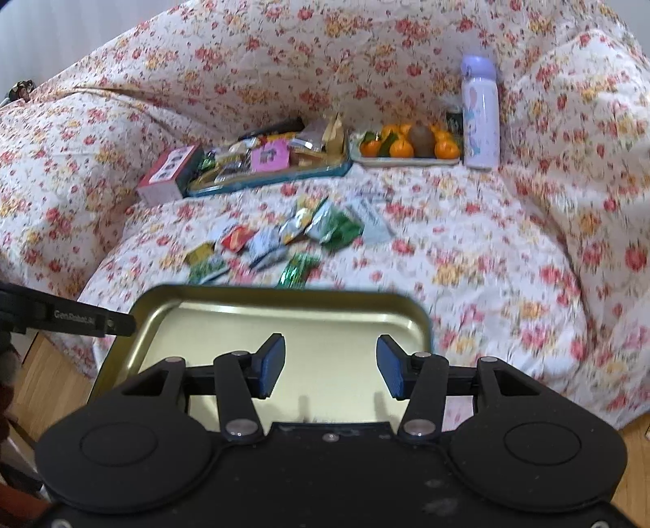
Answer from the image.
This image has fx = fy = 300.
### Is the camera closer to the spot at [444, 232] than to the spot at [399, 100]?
yes

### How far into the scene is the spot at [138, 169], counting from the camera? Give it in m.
0.516 m

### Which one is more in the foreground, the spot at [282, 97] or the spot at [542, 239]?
the spot at [542, 239]

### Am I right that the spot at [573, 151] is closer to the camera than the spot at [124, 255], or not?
yes

